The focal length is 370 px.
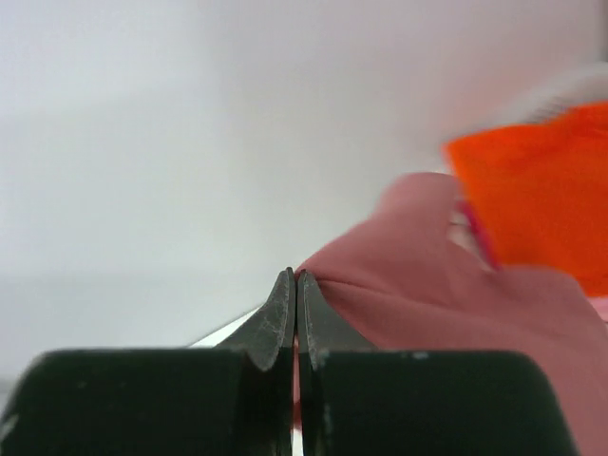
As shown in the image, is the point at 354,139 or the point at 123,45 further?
the point at 354,139

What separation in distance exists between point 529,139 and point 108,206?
1.688ft

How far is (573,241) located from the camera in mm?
370

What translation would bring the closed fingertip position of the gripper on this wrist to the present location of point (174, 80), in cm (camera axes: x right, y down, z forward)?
(-11.9, -16.2, 20.1)

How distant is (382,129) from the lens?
1.459 ft

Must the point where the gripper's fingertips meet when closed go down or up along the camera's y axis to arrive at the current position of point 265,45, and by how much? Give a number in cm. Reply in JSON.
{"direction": "up", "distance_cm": 19.0}

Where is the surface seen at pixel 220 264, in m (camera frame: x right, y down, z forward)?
(-0.131, 0.058, 0.599)

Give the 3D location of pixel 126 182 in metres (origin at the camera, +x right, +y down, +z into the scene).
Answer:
(-0.206, -0.054, 0.434)

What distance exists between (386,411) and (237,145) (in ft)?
1.362

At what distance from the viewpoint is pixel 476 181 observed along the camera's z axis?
16.69 inches

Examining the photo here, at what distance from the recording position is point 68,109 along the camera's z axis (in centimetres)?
35.2

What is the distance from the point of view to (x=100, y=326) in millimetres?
679

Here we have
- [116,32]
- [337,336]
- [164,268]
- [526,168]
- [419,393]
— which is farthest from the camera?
[164,268]

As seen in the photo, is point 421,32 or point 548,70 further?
point 548,70

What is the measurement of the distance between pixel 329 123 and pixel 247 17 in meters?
0.145

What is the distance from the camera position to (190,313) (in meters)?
0.707

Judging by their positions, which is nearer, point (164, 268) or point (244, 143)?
point (244, 143)

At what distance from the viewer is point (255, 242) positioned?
0.571m

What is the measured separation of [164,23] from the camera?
0.311 meters

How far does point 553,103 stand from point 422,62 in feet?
0.607

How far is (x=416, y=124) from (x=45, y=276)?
0.559 m

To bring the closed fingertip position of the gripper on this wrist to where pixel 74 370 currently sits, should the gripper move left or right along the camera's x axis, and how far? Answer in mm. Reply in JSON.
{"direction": "left", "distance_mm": 19}

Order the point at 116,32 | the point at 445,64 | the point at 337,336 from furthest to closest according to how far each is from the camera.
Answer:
1. the point at 445,64
2. the point at 116,32
3. the point at 337,336

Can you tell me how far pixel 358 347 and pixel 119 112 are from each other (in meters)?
0.372

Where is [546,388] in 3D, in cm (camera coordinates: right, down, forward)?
(2.2, 1.4, 3.2)

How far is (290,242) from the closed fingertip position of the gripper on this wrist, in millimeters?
440

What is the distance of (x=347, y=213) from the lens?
557 millimetres
